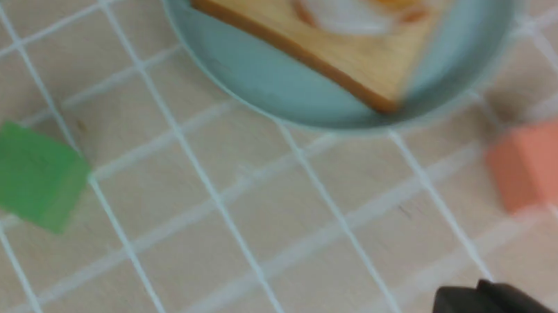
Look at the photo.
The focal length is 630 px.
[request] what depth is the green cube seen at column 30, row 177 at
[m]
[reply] 0.269
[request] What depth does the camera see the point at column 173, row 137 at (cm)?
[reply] 31.8
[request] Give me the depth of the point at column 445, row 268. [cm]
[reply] 31.2
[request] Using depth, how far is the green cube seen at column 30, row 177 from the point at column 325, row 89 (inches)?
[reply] 6.1
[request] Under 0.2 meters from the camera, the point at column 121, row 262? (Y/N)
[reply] N
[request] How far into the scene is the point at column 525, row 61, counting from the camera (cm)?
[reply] 35.2
